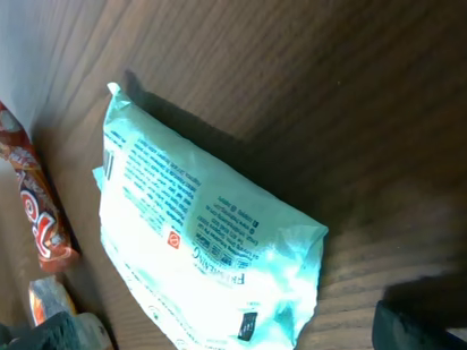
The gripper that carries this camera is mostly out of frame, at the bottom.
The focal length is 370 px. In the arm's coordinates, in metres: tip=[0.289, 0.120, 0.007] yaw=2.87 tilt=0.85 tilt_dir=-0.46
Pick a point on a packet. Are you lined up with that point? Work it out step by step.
Packet: at (3, 131)
Where the gripper would land if lowered vertically: (269, 312)
Gap right in the picture ≈ -0.303 m
Gap up in the picture ≈ 0.028 m
Picture right, in the arm's axes = (cos(yaw), sin(yaw)) = (cos(2.87), sin(2.87)) = (-0.963, 0.268)
Picture up, in the arm's axes = (-sin(yaw), cos(yaw)) = (-0.268, -0.963)
Move = gap right × picture right + gap up × picture up = -0.303 × (-0.963, 0.268) + 0.028 × (-0.268, -0.963) = (0.284, -0.108) m
Target = tip + move = (0.289, 0.120) + (0.284, -0.108) = (0.573, 0.012) m
Distance to move = √(0.284² + (-0.108)²) = 0.304 m
Lined up (within 0.02 m)? 0.304 ≥ 0.02, so no
